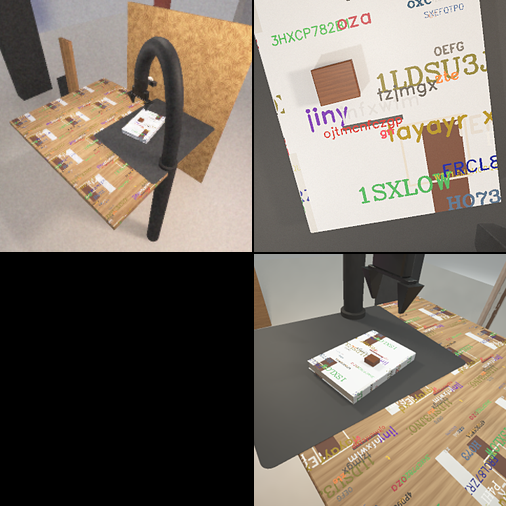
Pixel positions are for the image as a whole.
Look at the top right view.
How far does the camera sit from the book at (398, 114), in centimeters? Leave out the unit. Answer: 23.9
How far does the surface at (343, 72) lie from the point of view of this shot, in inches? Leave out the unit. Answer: 8.5
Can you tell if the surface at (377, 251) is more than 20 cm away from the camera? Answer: yes
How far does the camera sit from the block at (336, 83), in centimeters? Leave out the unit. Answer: 21.7
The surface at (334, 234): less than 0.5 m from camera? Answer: yes
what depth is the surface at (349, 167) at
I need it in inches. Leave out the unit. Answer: 9.8
